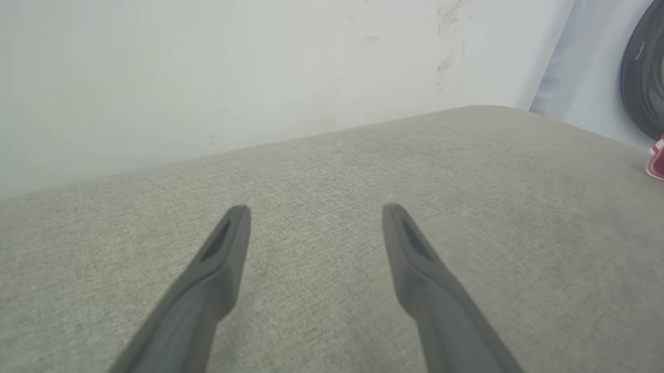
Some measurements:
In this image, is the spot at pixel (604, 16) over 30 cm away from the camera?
Yes
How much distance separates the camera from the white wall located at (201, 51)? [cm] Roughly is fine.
Approximately 39 cm
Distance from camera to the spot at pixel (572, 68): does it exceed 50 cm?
Yes
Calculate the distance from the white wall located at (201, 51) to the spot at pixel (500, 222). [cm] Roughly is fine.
Approximately 36 cm
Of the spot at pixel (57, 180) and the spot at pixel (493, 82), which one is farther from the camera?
The spot at pixel (493, 82)
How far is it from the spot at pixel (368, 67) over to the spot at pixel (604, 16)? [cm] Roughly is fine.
Approximately 68 cm
